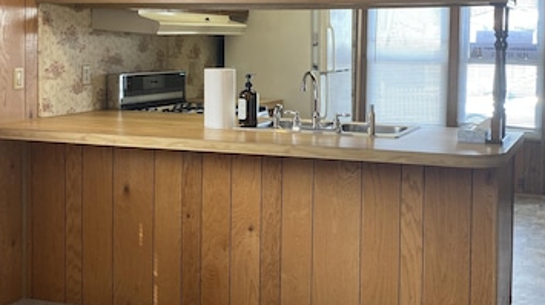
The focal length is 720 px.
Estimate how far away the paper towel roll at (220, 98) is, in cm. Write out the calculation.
Opposite edges: (219, 67), (219, 129)
True size ≈ 30.2 cm
Size in the image = 129 − 67 = 62 px
Distance = focal length × true size ÷ size in the image = 720 × 30.2 ÷ 62 = 350.7 cm
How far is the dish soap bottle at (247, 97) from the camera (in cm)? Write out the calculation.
Opposite edges: (248, 73), (247, 127)
True size ≈ 27.1 cm
Size in the image = √((248 − 247)² + (127 − 73)²) = 54 px
Distance = focal length × true size ÷ size in the image = 720 × 27.1 ÷ 54 = 361.3 cm
